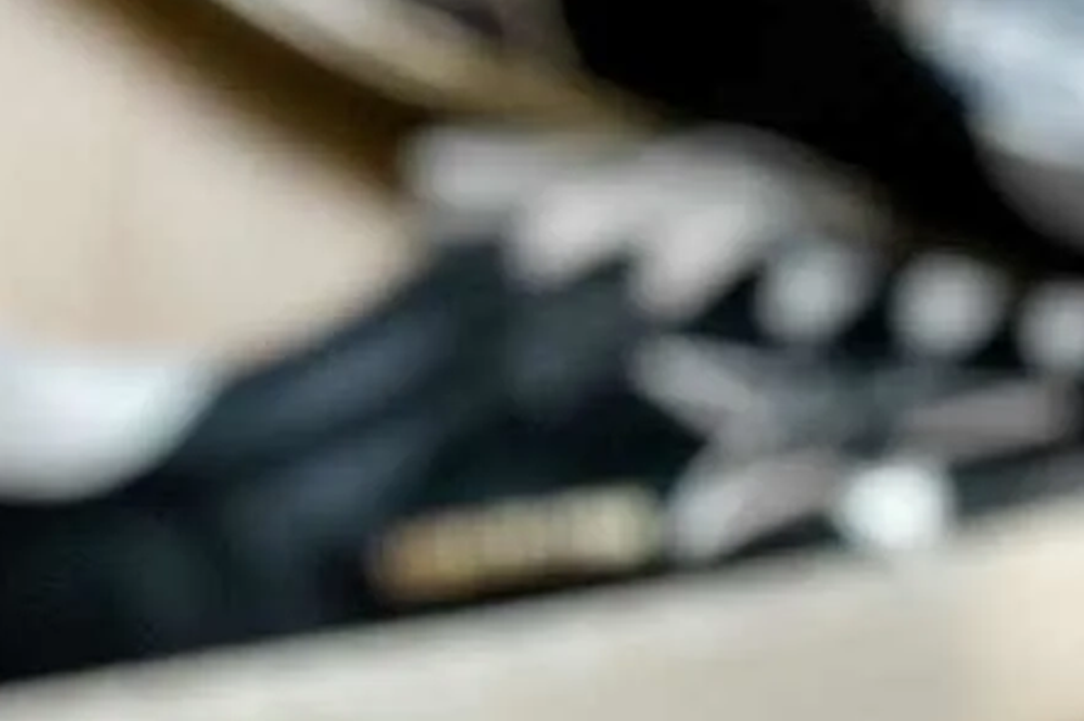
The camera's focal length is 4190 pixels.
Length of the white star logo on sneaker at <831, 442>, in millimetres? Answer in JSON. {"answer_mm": 67}
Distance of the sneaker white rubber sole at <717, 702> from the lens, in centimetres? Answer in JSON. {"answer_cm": 64.1}
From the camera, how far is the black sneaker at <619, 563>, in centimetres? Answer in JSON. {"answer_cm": 64.4}
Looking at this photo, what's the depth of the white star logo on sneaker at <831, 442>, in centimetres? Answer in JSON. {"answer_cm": 65.3}
